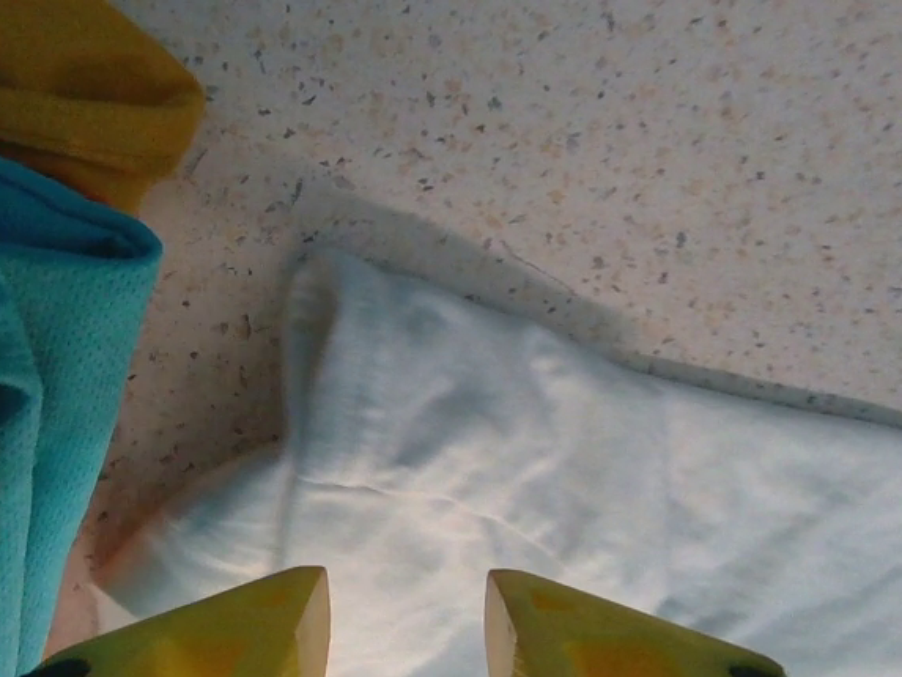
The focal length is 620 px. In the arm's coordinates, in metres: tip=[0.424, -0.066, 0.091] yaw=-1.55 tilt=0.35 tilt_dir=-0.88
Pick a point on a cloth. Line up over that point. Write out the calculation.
Cloth: at (463, 444)
Spot straight below the gripper: (335, 446)
Offset right in the picture ≈ 0.036 m
Offset up in the picture ≈ -0.004 m
Picture right, in the arm's axes = (cos(yaw), sin(yaw)) = (cos(-1.55), sin(-1.55)) = (0.021, -1.000)
Picture up, in the arm's axes = (-sin(yaw), cos(yaw)) = (1.000, 0.021)
Move = offset right * picture right + offset up * picture up = 0.036 * (0.021, -1.000) + (-0.004) * (1.000, 0.021) = (-0.003, -0.036) m
Target = tip + move = (0.424, -0.066) + (-0.003, -0.036) = (0.421, -0.102) m
Distance to move = sqrt((-0.003)^2 + (-0.036)^2) = 0.036 m
Lined up to begin with (within 0.02 m)? 0.036 >= 0.02, so no
